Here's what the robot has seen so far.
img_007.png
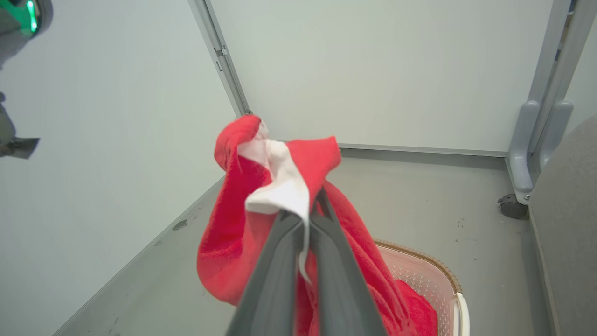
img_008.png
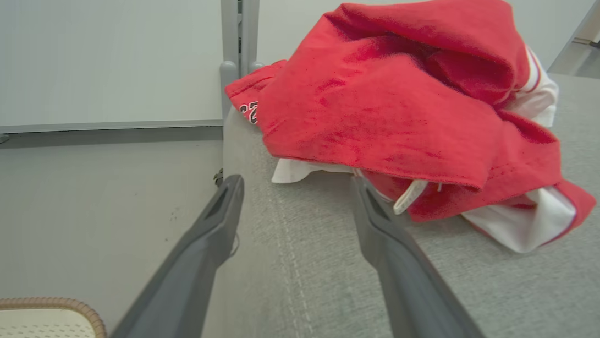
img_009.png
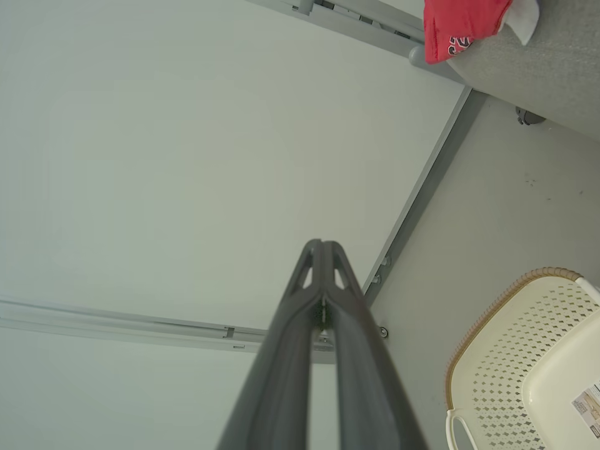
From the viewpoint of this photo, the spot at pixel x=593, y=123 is 22 centimetres away.
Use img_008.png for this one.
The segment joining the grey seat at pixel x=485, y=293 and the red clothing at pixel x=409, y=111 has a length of 11 centimetres.
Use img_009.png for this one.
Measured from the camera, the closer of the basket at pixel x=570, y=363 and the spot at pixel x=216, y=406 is the basket at pixel x=570, y=363.
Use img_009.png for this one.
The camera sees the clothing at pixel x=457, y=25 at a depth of 23 centimetres.
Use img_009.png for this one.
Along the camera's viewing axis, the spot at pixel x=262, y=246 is 92 centimetres out.
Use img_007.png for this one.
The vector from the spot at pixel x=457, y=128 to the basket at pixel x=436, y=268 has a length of 48 centimetres.
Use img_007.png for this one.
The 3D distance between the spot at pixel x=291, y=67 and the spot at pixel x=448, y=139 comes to 58 centimetres.
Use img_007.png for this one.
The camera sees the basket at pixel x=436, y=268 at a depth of 38 centimetres.
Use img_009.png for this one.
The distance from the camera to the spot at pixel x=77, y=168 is 77 centimetres.
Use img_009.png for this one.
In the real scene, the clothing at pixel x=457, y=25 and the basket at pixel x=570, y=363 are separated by 50 centimetres, point to point.
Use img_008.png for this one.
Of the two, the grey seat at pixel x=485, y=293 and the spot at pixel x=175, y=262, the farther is the grey seat at pixel x=485, y=293.
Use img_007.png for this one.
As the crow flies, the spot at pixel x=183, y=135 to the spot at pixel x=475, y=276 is 88 centimetres.
